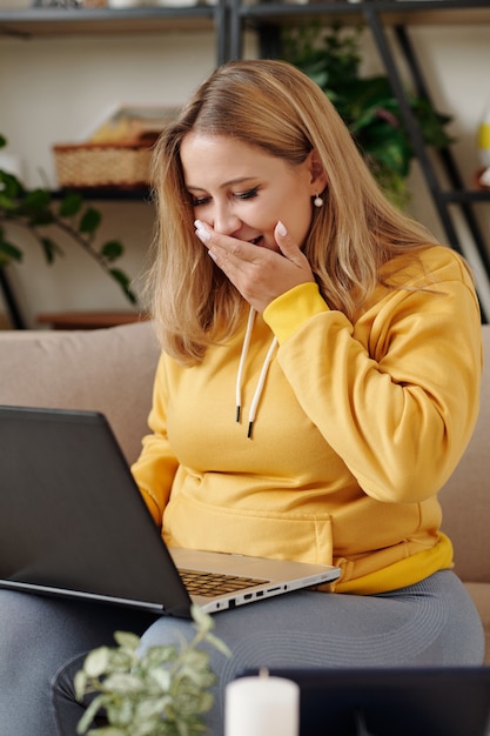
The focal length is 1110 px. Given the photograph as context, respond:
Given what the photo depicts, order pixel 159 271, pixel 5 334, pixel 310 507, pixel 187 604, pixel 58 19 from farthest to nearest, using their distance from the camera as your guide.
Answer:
pixel 58 19, pixel 5 334, pixel 159 271, pixel 310 507, pixel 187 604

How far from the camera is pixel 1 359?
76.9 inches

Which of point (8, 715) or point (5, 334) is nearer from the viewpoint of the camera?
point (8, 715)

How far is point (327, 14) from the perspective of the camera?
2.80 m

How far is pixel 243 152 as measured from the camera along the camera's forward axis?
149 cm

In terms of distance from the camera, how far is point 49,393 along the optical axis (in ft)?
6.31

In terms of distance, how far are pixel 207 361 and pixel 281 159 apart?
31 centimetres

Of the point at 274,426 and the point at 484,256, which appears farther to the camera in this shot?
the point at 484,256

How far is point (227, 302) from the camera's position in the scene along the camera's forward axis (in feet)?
5.48

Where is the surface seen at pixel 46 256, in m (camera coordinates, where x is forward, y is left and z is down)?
(3.25, 0.58, -0.33)

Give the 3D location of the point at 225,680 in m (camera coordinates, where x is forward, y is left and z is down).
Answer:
(1.18, 0.02, 0.33)

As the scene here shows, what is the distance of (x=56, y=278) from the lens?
3.30m

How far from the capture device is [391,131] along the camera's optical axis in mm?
2809

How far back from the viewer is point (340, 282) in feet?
4.96

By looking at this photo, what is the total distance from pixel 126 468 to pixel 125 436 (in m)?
0.84

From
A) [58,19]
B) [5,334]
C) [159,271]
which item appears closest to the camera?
[159,271]

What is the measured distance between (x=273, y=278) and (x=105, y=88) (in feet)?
6.35

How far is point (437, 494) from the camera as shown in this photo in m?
1.86

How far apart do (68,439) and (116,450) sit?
5cm

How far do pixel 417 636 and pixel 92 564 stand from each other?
16.2 inches

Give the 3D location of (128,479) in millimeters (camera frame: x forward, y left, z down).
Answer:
(1106, 116, 111)

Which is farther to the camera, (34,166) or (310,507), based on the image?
(34,166)

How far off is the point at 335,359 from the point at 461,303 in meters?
0.19
